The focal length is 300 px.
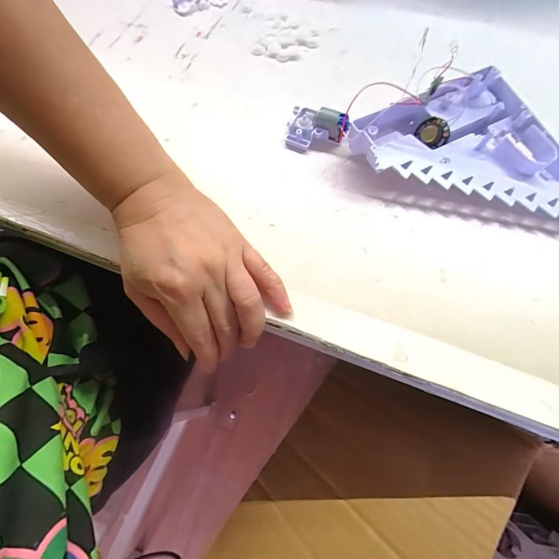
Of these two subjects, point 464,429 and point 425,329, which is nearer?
point 425,329

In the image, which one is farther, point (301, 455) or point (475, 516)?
point (301, 455)

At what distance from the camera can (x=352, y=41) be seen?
320 mm

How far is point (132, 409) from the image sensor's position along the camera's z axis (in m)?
0.385

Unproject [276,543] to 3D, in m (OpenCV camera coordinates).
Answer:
(-0.002, 0.226, 0.258)

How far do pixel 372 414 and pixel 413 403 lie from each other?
0.130 ft

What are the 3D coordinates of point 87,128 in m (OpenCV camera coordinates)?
(-0.111, -0.087, 0.174)

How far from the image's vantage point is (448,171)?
0.223 m

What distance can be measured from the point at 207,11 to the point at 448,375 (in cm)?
43.9

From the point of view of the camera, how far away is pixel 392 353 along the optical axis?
0.193 metres

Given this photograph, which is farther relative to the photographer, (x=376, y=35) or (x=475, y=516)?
(x=376, y=35)

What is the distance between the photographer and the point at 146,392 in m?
0.389

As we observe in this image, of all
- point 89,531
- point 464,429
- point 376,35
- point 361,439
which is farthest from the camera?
point 376,35

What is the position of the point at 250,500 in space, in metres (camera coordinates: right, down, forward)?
(-0.028, 0.214, 0.293)

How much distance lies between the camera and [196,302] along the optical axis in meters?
0.184

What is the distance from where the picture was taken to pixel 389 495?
0.775ft

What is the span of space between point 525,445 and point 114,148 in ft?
1.104

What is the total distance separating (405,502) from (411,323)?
14.3 centimetres

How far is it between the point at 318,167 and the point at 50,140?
188 millimetres

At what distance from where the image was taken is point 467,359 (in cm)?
18.8

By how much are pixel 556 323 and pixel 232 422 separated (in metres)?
0.822

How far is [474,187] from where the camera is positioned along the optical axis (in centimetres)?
21.8

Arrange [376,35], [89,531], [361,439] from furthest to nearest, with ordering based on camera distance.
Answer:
1. [376,35]
2. [361,439]
3. [89,531]
